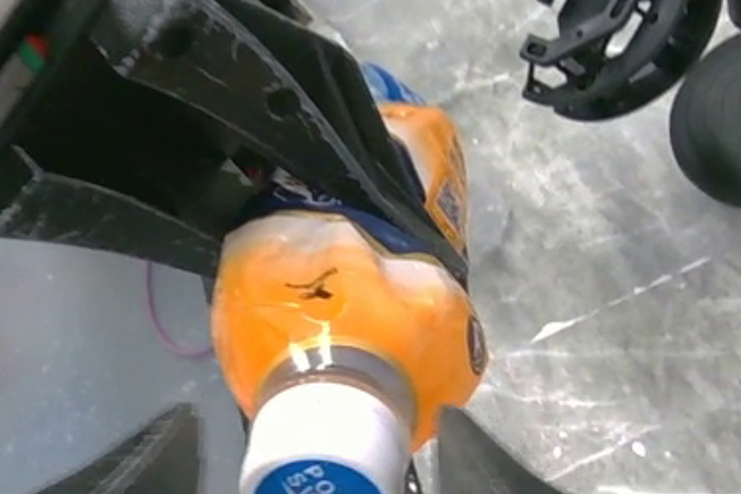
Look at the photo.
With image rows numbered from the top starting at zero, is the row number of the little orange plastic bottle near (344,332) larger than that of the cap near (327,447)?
No
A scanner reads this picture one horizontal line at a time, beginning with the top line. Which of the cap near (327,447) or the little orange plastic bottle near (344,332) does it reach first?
The little orange plastic bottle
